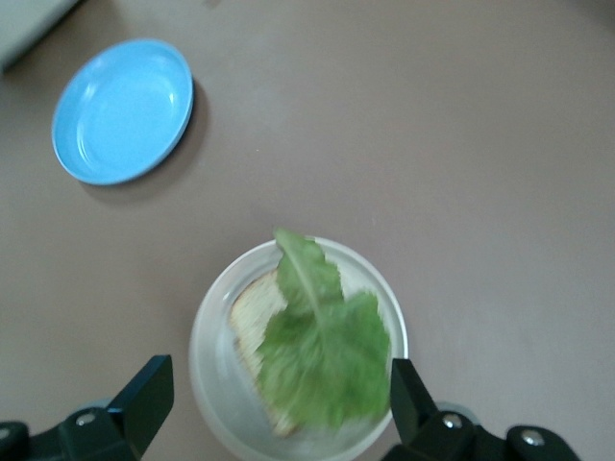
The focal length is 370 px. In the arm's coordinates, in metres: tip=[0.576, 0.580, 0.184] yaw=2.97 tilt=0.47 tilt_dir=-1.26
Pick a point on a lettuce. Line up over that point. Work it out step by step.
Lettuce: at (323, 351)
Going straight down, the gripper lands at: (329, 358)
Offset right in the picture ≈ -0.004 m
Offset up in the picture ≈ 0.004 m
Picture right, in the arm's axes = (cos(yaw), sin(yaw)) = (cos(2.97), sin(2.97)) = (-0.985, 0.171)
Picture up, in the arm's axes = (-sin(yaw), cos(yaw)) = (-0.171, -0.985)
Move = offset right × picture right + offset up × picture up = -0.004 × (-0.985, 0.171) + 0.004 × (-0.171, -0.985) = (0.003, -0.005) m
Target = tip + move = (0.576, 0.580) + (0.003, -0.005) = (0.579, 0.575) m
Distance to move = √(0.003² + (-0.005)²) = 0.006 m
Lined up to begin with (within 0.02 m)? 0.006 < 0.02, so yes
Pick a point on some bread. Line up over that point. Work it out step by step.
Bread: at (249, 316)
Going straight down, the gripper lands at: (329, 358)
Offset right in the picture ≈ -0.090 m
Offset up in the picture ≈ 0.037 m
Picture right, in the arm's axes = (cos(yaw), sin(yaw)) = (cos(2.97), sin(2.97)) = (-0.985, 0.171)
Picture up, in the arm's axes = (-sin(yaw), cos(yaw)) = (-0.171, -0.985)
Move = offset right × picture right + offset up × picture up = -0.090 × (-0.985, 0.171) + 0.037 × (-0.171, -0.985) = (0.082, -0.052) m
Target = tip + move = (0.576, 0.580) + (0.082, -0.052) = (0.658, 0.528) m
Distance to move = √(0.082² + (-0.052)²) = 0.097 m
Lined up to begin with (within 0.02 m)? 0.097 ≥ 0.02, so no
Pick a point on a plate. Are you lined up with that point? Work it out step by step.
Plate: at (207, 355)
Going straight down, the gripper lands at: (329, 358)
Offset right in the picture ≈ -0.130 m
Offset up in the picture ≈ 0.002 m
Picture right, in the arm's axes = (cos(yaw), sin(yaw)) = (cos(2.97), sin(2.97)) = (-0.985, 0.171)
Picture up, in the arm's axes = (-sin(yaw), cos(yaw)) = (-0.171, -0.985)
Move = offset right × picture right + offset up × picture up = -0.130 × (-0.985, 0.171) + 0.002 × (-0.171, -0.985) = (0.128, -0.024) m
Target = tip + move = (0.576, 0.580) + (0.128, -0.024) = (0.704, 0.556) m
Distance to move = √(0.128² + (-0.024)²) = 0.130 m
Lined up (within 0.02 m)? 0.130 ≥ 0.02, so no
